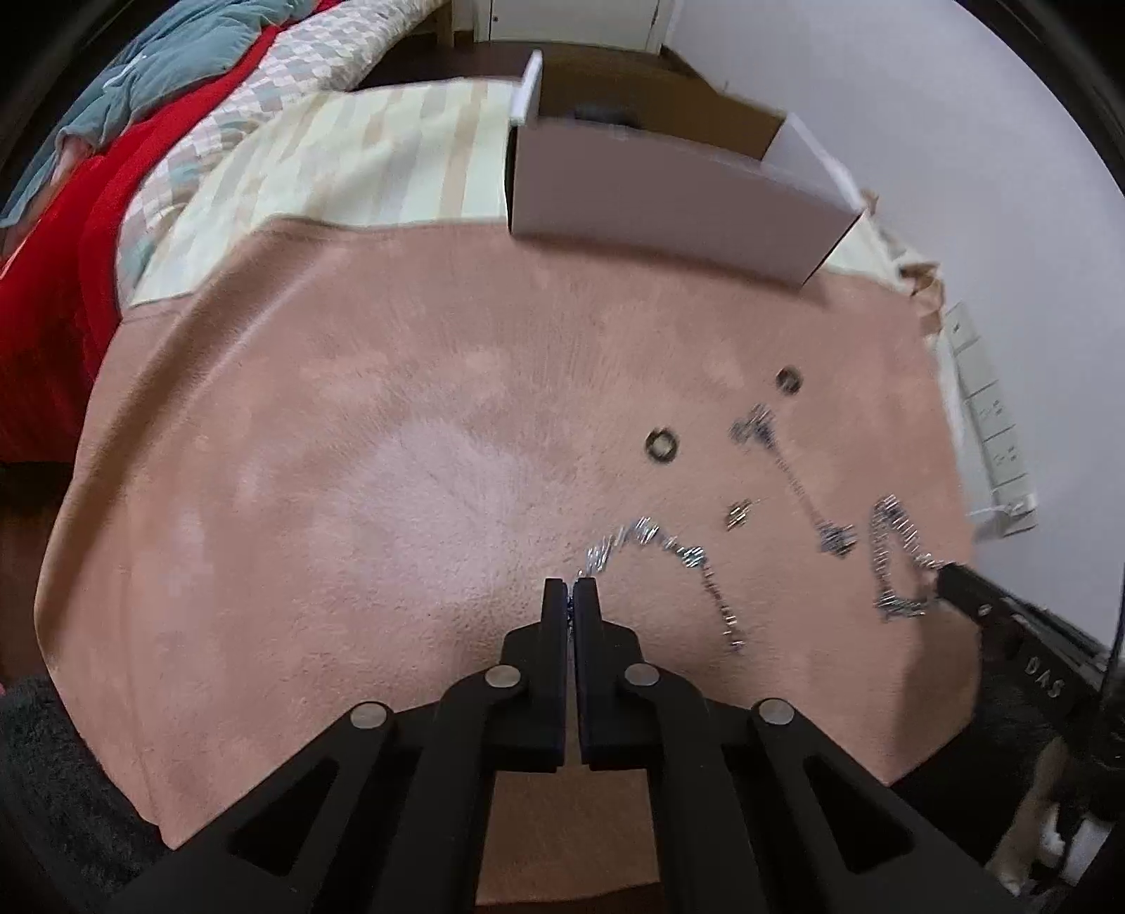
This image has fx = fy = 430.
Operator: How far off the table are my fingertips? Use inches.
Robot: The drop is 1.0 inches.
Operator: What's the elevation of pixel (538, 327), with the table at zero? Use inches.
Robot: Its height is 0.0 inches.
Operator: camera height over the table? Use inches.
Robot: It's 6.3 inches up.
